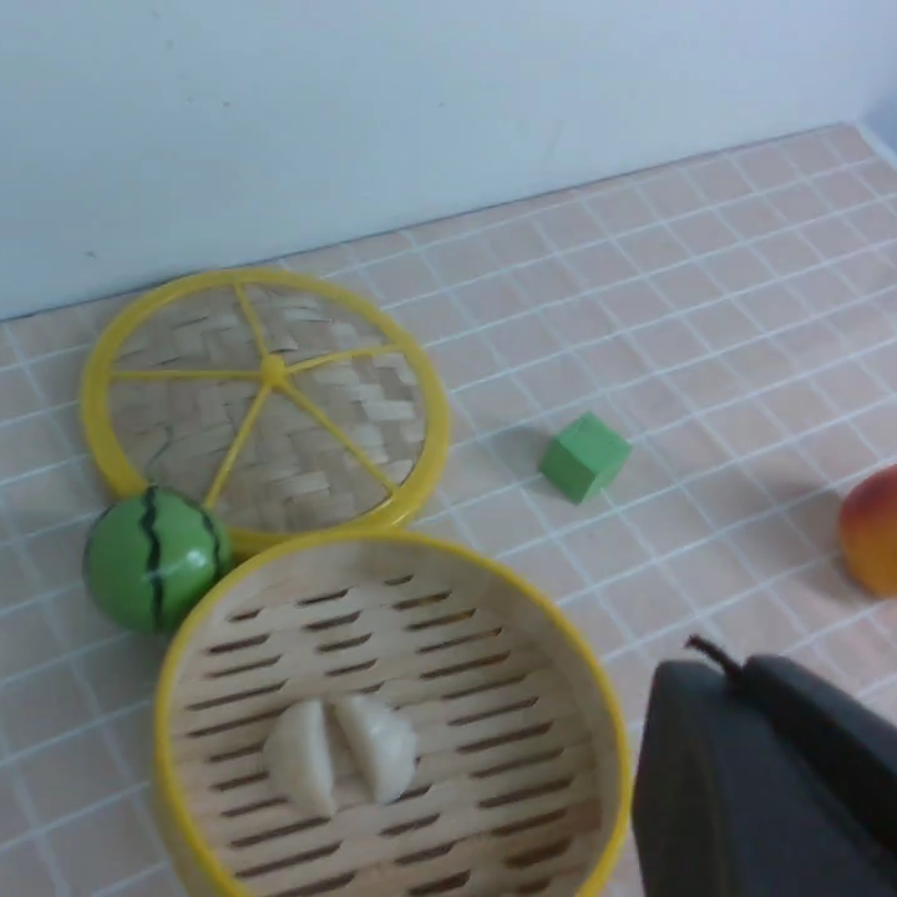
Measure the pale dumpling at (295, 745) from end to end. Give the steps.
Physical size ≈ 4.9 cm
Opposite edges: (289, 708), (306, 811)
Size in the image = √((306 - 289)² + (811 - 708)²) = 104 px
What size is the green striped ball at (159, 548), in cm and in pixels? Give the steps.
Physical size ≈ 7.1 cm
Opposite edges: (103, 610), (199, 505)
Size in the image = √((199 - 103)² + (610 - 505)²) = 142 px
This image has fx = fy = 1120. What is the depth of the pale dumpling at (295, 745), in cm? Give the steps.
Depth = focal length · physical size / size in the image = 1120 · 4.9 / 104 = 52.8 cm
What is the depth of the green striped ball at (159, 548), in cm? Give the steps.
Depth = focal length · physical size / size in the image = 1120 · 7.1 / 142 = 56.0 cm
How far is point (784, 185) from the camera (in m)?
0.93
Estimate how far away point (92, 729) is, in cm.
57.8
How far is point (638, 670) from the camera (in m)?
0.64
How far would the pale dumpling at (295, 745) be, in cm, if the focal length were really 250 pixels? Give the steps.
Depth = focal length · physical size / size in the image = 250 · 4.9 / 104 = 11.8 cm
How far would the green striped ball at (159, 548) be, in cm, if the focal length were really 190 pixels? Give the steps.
Depth = focal length · physical size / size in the image = 190 · 7.1 / 142 = 9.5 cm
